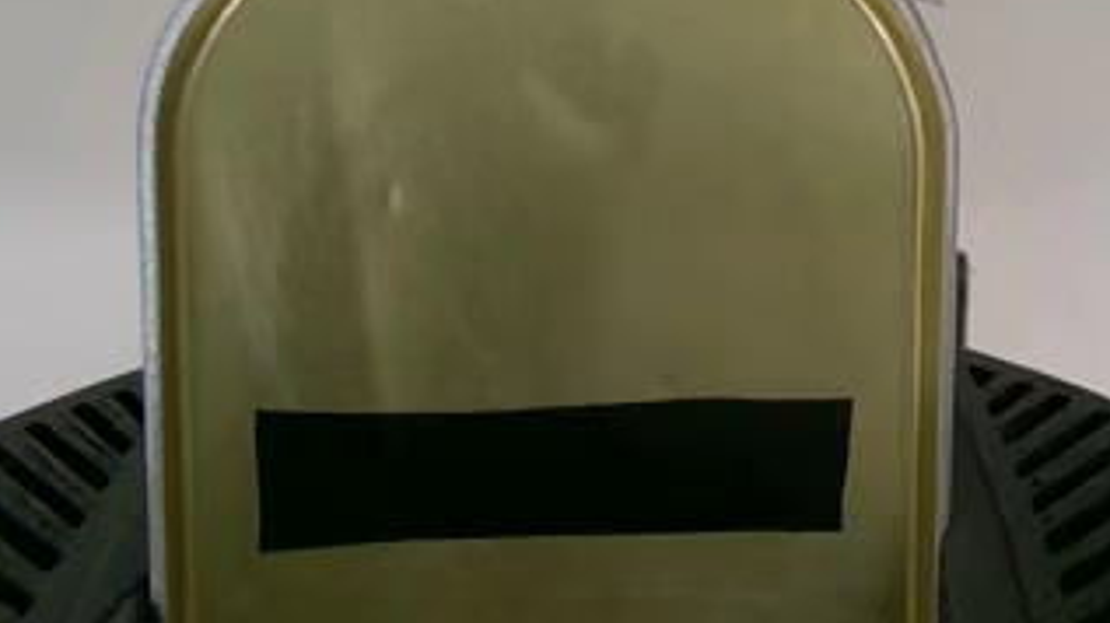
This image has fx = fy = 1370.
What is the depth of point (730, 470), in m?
0.101
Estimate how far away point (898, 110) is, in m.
0.101
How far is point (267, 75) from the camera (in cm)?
9.6
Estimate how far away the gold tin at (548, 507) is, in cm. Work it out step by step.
True size ~ 5.7 cm
Edge pixels: (152, 507), (947, 507)
Size in the image = 947 - 152 = 795 px
Depth = focal length * true size / size in the image = 1370 * 5.7 / 795 = 9.8 cm
